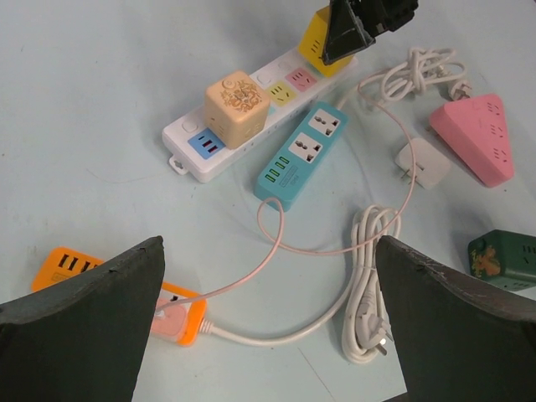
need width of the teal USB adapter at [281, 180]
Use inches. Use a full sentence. The teal USB adapter at [281, 180] is approximately 1.9 inches in width.
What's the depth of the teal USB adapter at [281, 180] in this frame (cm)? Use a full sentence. The depth of the teal USB adapter at [281, 180] is 42.0 centimetres.
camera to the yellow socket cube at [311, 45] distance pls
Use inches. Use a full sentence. The depth of the yellow socket cube at [311, 45] is 18.4 inches.
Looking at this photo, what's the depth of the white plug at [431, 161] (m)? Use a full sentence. The camera is separated from the white plug at [431, 161] by 0.488 metres.
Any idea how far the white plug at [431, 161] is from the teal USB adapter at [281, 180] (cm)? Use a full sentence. The actual distance between the white plug at [431, 161] and the teal USB adapter at [281, 180] is close to 21.8 centimetres.
